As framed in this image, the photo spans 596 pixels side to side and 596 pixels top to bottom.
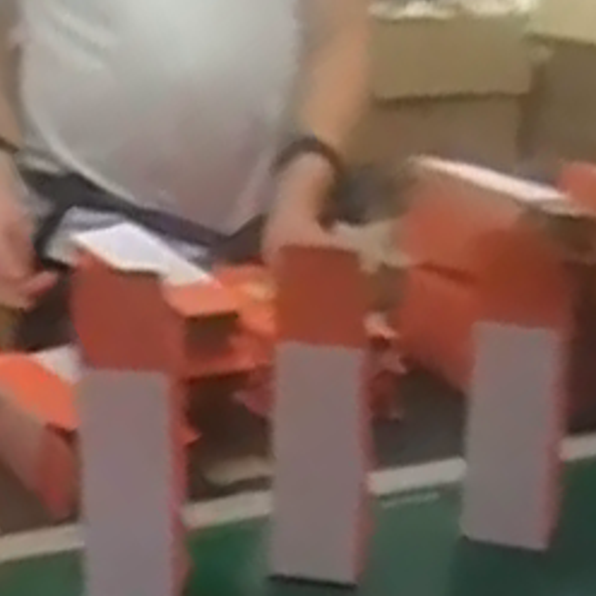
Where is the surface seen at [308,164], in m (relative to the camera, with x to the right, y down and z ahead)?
(0.010, -0.135, 1.513)

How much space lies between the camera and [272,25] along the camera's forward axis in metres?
1.578

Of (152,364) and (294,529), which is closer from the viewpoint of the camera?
(152,364)

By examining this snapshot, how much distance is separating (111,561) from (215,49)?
0.726 metres

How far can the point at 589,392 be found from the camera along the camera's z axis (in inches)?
54.28

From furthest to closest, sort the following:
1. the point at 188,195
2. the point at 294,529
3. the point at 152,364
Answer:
1. the point at 188,195
2. the point at 294,529
3. the point at 152,364

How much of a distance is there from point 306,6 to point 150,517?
77.9cm

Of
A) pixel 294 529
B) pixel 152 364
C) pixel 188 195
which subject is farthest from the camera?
pixel 188 195

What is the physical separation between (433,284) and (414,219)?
0.152m

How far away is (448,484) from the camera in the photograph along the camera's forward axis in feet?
3.752

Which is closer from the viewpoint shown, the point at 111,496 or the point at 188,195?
the point at 111,496

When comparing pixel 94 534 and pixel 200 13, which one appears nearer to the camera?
pixel 94 534

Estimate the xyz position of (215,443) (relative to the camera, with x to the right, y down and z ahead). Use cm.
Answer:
(-7.5, 13.3, 133.6)

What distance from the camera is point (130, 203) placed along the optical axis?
1.555 metres

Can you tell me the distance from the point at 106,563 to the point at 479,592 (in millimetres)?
565

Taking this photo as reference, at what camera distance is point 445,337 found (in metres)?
1.387

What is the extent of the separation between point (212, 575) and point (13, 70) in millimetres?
622

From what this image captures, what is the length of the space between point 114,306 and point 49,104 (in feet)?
2.079

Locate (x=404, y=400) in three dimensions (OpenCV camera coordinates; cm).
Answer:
(10.1, 9.7, 140.3)

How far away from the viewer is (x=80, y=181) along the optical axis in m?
1.559

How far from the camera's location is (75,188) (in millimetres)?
1569

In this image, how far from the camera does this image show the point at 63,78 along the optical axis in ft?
4.973

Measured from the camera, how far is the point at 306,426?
101.8cm
